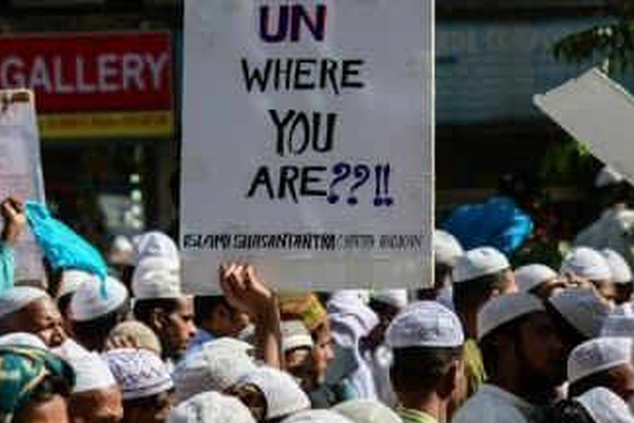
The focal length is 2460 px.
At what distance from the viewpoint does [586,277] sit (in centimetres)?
1081

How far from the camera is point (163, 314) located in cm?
1022

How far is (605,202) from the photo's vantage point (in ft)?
76.5

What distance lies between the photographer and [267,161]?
7740 mm

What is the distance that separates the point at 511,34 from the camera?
27670 millimetres

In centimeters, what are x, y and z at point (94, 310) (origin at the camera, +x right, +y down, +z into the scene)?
(-87, 39, 965)

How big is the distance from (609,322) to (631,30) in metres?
7.12

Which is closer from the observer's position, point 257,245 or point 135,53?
point 257,245

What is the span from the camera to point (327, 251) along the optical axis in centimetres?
767

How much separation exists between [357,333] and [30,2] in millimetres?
17715

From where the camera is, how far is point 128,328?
8.24 meters

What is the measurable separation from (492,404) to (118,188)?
67.2 feet

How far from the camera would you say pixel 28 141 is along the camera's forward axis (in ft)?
33.0

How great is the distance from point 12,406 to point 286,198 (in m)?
3.00

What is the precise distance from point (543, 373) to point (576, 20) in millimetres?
20533

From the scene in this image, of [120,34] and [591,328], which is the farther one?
[120,34]

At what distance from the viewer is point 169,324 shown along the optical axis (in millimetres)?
10198

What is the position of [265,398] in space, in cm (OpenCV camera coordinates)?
(-14, 51, 667)

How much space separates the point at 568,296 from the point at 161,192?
19.9 m

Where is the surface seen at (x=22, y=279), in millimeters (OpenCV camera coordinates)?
(-1235, 283, 10303)
